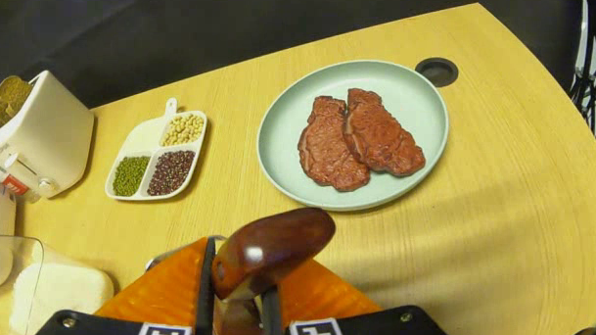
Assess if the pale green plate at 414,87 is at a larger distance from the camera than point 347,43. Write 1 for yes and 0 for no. 0
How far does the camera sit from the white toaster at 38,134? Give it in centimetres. 38.3 centimetres.
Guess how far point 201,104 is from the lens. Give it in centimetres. 49.6 centimetres.
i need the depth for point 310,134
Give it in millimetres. 362 millimetres.
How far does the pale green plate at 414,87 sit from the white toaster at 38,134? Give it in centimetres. 56.1 centimetres.
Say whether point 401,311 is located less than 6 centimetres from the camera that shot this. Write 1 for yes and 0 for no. 0
